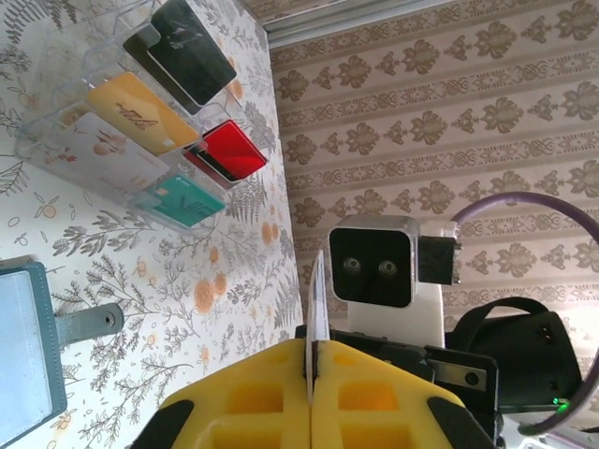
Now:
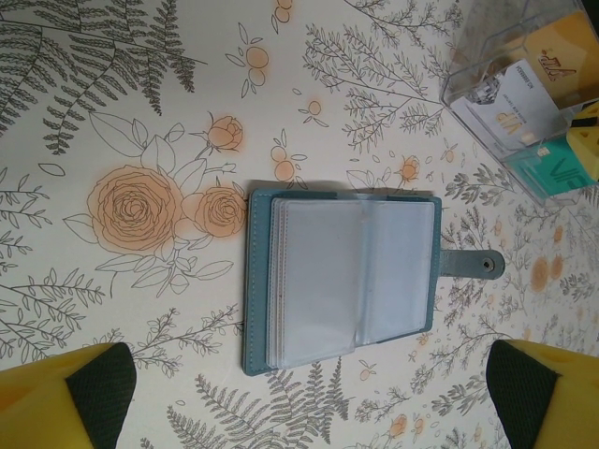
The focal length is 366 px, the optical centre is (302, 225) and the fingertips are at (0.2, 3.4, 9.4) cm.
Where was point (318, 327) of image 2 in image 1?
out of view
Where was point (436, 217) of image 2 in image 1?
[38, 284]
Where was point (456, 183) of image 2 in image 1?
[68, 238]
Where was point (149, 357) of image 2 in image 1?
out of view
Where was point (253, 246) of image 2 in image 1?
out of view
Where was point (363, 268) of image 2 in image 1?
out of view
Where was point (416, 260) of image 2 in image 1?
[17, 342]
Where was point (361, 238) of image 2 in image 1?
out of view
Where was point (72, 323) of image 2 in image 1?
out of view
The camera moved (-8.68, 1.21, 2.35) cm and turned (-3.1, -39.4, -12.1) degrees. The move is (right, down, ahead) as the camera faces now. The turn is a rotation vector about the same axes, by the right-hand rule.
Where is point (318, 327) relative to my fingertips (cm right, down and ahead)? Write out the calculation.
Match in image 1: out of view, so can't triangulate
Estimated depth ≈ 21.1 cm
Right of the camera = (x − centre x) × depth / focal length = (318 − 302) × 21.1 / 366 = 0.9 cm
Down from the camera = (y − centre y) × depth / focal length = (327 − 225) × 21.1 / 366 = 5.9 cm
From the fingertips = (right, down, depth) − fingertips = (0.9, 5.9, 21.1) − (0.2, 3.4, 9.4) = (0.7, 2.5, 11.7) cm
Between the fingers? no
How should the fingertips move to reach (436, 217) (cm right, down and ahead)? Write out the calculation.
Match in image 1: (38, 284)
Lens distortion: small
With the camera's turn undone = (38, 284) rotated by (3.1, 39.4, 12.1) degrees = (321, 232)
Disparity in x = 321 − 436 = -115 px
Pixels from centre = 321 − 302 = 19 px
Depth = (focal length × move right − pixels from centre × move ahead) / disparity = (366 × (-8.68) − 19 × 2.35) / (-115) = (-3176.88 − 44.65) / (-115) = -3221.53 / (-115) = 28.0 cm
Right of the camera = (x − centre x) × depth / focal length = (436 − 302) × 28.0 / 366 = 10.3 cm
Down from the camera = (y − centre y) × depth / focal length = (217 − 225) × 28.0 / 366 = -0.6 cm
From the fingertips = (right, down, depth) − fingertips = (10.3, -0.6, 28.0) − (0.2, 3.4, 9.4) = (10.1, -4.0, 18.6) cm
Between the fingers? no
